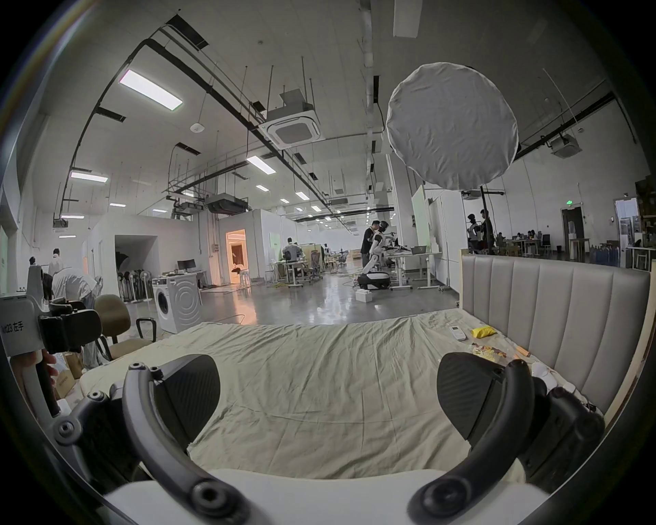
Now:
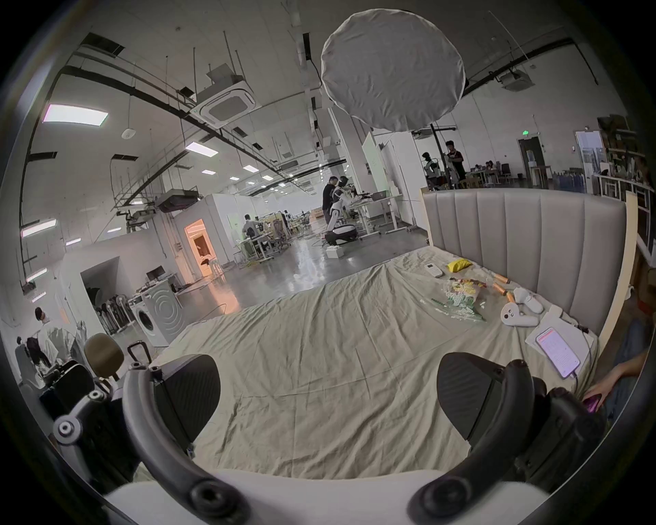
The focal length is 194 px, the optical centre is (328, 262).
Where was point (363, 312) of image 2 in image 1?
[378, 359]
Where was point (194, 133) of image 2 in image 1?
[257, 148]
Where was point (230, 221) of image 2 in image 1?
[270, 240]
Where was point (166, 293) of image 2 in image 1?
[191, 286]
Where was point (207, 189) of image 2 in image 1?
[256, 204]
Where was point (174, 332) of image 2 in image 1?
[187, 323]
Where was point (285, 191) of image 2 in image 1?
[329, 226]
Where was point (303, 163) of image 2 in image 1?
[352, 202]
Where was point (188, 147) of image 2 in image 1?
[249, 158]
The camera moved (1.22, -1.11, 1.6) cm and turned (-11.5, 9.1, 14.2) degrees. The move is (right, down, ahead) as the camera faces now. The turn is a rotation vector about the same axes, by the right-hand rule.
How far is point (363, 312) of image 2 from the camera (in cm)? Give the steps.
Same point in image 1: (378, 359)
Lens distortion: too large to triangulate
Depth ~ 77.5 cm
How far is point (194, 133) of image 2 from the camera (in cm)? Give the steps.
Same point in image 1: (257, 148)
Lens distortion: too large to triangulate
Depth ~ 373.4 cm
